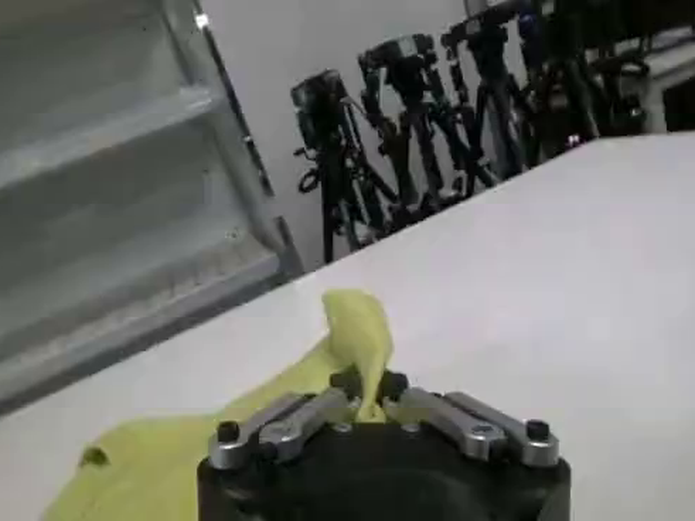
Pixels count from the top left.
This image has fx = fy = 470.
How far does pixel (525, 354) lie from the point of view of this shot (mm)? 298 millimeters.
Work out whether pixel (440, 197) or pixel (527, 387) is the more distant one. Pixel (440, 197).
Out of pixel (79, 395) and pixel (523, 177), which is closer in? Pixel (79, 395).
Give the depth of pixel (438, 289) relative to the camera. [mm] 433 millimeters.
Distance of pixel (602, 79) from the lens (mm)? 1307 millimeters.
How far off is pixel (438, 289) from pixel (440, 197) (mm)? 956 millimeters.
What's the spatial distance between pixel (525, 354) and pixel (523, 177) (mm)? 457 millimeters.
